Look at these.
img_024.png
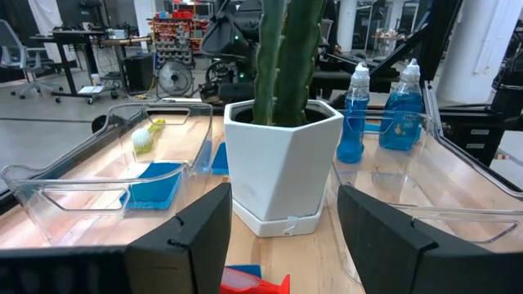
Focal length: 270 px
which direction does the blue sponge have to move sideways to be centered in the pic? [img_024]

right

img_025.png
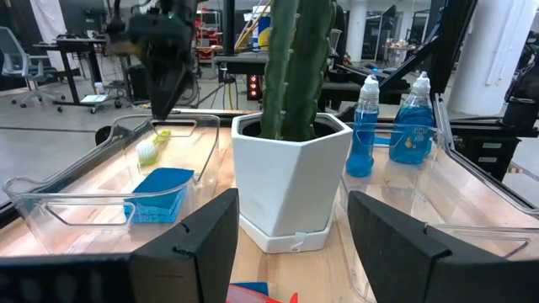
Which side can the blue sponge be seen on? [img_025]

left

